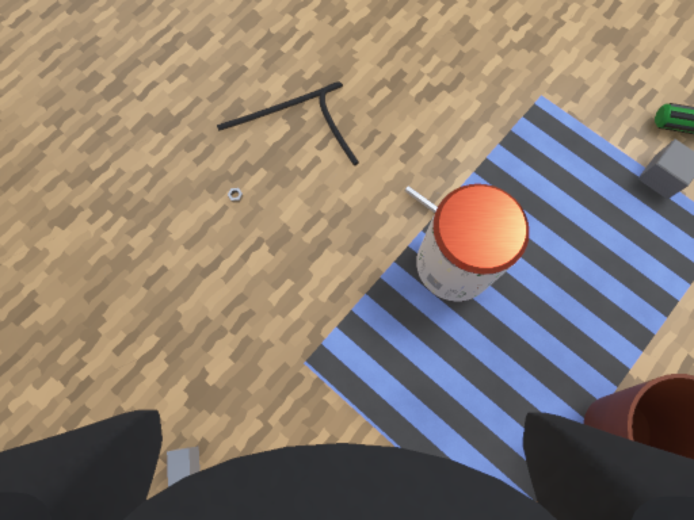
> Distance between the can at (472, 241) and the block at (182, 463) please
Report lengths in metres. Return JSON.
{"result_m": 0.295}
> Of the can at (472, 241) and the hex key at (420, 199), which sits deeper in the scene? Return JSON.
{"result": "hex key"}
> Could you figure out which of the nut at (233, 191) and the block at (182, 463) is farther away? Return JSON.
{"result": "nut"}
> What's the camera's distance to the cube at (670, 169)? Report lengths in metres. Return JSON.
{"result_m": 0.490}
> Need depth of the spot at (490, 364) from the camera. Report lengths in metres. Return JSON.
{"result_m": 0.475}
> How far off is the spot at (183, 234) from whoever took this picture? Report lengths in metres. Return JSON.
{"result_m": 0.514}
